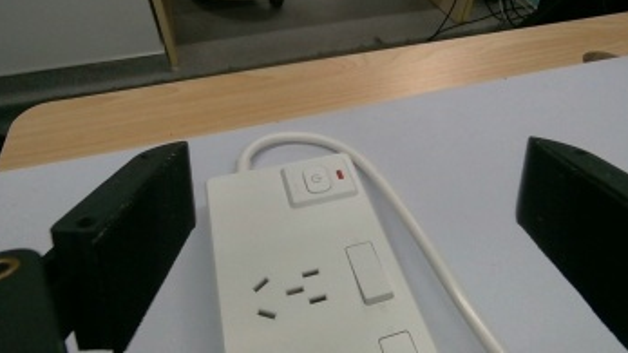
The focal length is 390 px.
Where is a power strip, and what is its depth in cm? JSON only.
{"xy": [315, 297], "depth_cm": 17.7}
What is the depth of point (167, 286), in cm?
20.5
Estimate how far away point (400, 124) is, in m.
0.296
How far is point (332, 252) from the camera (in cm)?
19.3
